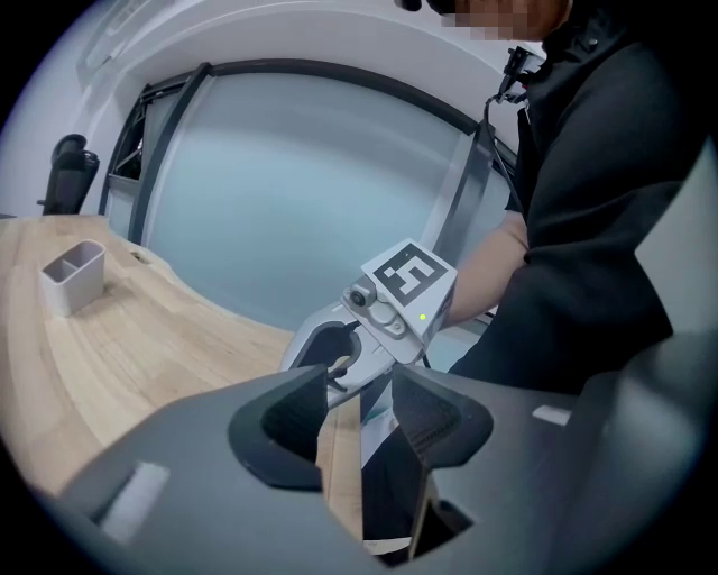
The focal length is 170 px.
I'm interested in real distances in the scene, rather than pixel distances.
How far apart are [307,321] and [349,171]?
28.70 inches

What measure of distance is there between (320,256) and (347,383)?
0.663 meters

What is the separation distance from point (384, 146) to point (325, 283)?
69.1cm

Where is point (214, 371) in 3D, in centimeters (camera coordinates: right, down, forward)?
(-21.4, 12.8, 19.1)

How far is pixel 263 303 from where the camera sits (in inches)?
30.72

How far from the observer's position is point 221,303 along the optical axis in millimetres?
777

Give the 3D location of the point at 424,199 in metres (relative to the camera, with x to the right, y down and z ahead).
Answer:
(0.300, -0.392, 0.696)

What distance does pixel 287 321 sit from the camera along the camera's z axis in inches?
31.45

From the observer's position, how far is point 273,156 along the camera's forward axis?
63.6cm

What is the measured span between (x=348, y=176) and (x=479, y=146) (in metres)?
0.692

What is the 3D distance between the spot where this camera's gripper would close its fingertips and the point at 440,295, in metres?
0.078

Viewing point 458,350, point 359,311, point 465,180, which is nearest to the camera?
point 359,311

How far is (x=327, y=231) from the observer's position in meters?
0.720

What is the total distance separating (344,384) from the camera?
0.134 m

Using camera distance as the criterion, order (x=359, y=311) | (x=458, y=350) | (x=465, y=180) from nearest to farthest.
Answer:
1. (x=359, y=311)
2. (x=465, y=180)
3. (x=458, y=350)

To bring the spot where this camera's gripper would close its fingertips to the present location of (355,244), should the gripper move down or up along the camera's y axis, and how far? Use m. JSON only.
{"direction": "up", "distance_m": 0.234}

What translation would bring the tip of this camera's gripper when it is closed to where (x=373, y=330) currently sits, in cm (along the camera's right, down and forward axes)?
(0.6, -0.9, 5.2)

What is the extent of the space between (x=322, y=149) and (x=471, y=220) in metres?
0.767

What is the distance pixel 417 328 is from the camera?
0.414 feet

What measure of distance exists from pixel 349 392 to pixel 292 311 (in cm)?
73.3

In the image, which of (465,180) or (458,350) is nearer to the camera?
(465,180)

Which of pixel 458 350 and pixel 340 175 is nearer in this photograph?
pixel 340 175

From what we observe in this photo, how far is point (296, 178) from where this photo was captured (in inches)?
26.19

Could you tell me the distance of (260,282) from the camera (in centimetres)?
75.9

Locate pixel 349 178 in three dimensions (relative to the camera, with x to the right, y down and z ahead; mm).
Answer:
(-41, -472, 672)

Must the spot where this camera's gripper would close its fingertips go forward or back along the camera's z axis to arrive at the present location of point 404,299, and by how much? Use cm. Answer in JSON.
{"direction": "forward", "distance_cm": 3.2}

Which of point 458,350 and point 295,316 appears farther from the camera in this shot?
point 458,350
